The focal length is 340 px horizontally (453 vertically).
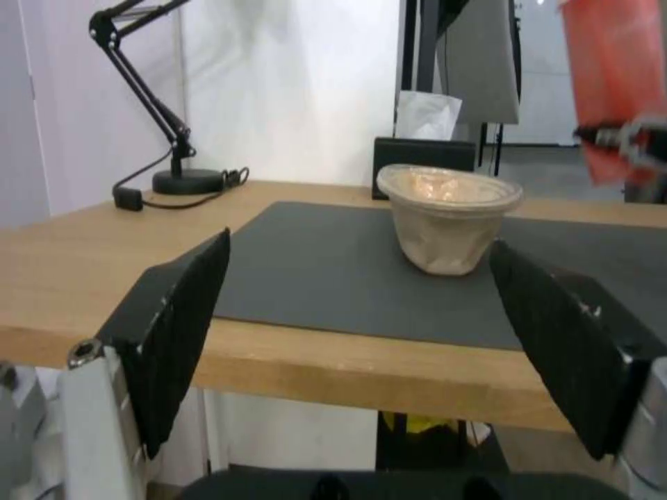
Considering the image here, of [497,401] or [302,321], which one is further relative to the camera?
[302,321]

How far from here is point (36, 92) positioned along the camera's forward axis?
33.71 inches

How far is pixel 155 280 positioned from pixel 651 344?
0.398ft

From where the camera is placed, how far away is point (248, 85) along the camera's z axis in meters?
0.834

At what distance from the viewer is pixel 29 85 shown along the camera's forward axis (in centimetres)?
84.1

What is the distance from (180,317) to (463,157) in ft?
2.120

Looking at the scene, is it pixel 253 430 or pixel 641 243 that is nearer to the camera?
pixel 641 243

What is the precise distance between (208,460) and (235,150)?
722mm

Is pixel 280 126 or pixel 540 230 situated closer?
pixel 540 230

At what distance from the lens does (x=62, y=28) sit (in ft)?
2.691

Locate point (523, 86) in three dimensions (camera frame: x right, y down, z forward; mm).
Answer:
(1382, -893, 2422)

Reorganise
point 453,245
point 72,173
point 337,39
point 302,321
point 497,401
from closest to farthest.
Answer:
point 497,401 < point 302,321 < point 453,245 < point 337,39 < point 72,173

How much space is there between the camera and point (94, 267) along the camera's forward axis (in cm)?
34.3

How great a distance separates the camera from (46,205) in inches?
35.38

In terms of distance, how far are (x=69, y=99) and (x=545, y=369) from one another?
110.1 cm

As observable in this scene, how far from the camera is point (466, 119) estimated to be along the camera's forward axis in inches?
76.12

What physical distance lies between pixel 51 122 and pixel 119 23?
1.243ft

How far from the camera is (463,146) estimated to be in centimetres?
65.1

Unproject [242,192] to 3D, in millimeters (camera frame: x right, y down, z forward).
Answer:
(-188, -92, 706)

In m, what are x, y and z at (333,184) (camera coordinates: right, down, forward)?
(0.002, -0.125, 0.846)

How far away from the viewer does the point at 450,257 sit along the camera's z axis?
12.80 inches

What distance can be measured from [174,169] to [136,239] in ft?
1.059

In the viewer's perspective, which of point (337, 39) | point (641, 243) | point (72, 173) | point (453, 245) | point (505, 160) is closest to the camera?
point (453, 245)
